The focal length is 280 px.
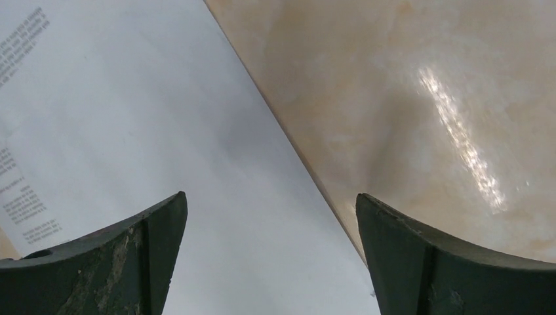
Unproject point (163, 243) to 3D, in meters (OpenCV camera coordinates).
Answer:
(-0.047, 0.035, 0.116)

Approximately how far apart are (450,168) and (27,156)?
11.80 inches

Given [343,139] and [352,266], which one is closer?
[343,139]

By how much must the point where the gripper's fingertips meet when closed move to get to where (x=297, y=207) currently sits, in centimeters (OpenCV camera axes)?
(1.5, 0.9, 2.2)

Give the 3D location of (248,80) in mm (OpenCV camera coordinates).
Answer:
(-16, -43, 156)

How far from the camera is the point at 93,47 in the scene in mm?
176

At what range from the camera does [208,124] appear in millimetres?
171

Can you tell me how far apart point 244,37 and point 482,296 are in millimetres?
143

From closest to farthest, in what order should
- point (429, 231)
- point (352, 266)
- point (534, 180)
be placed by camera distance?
point (429, 231) < point (534, 180) < point (352, 266)

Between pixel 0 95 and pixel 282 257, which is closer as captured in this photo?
pixel 282 257

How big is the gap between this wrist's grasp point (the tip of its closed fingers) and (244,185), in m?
0.033

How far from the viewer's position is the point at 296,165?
16.3 centimetres

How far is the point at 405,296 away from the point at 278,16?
133 millimetres

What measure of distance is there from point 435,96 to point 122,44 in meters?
0.177

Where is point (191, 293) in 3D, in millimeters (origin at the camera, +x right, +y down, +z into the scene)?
(-68, 104, 220)

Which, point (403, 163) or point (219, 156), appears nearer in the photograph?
point (403, 163)

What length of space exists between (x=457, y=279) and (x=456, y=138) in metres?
0.091

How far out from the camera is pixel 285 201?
0.172m

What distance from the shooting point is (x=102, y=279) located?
0.075 metres

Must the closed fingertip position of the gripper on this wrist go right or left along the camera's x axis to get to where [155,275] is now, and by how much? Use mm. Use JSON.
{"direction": "left", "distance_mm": 43}

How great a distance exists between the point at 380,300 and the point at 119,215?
0.634 ft

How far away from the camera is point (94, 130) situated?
197mm

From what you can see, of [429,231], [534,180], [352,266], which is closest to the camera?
[429,231]

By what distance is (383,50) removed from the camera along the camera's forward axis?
13.3 centimetres

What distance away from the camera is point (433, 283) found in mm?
77

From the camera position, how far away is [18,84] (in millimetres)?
203

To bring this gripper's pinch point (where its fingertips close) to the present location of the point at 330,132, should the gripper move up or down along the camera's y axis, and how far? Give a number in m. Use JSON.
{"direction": "up", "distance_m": 0.035}
